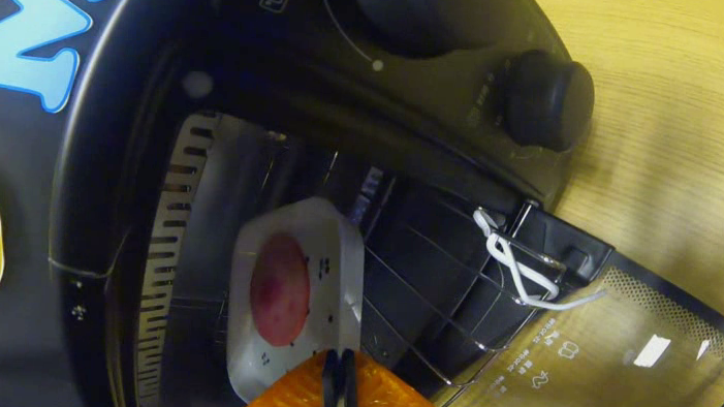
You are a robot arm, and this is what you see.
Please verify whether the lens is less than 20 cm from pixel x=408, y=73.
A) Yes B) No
A)
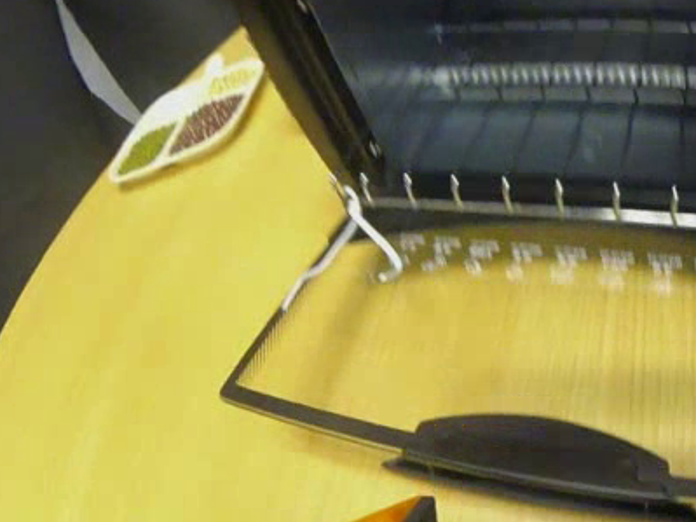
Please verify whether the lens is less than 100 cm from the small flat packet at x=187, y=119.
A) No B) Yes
B)
